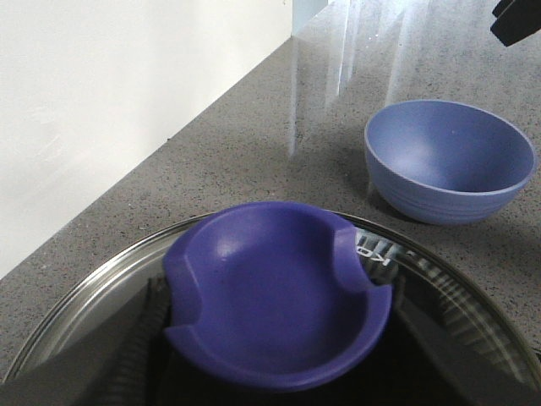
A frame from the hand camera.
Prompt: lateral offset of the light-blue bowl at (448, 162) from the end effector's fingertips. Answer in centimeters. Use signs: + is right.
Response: 19.4

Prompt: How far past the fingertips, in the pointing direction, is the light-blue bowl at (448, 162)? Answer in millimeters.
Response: 328

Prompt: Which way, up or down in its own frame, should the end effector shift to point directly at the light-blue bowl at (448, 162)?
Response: down

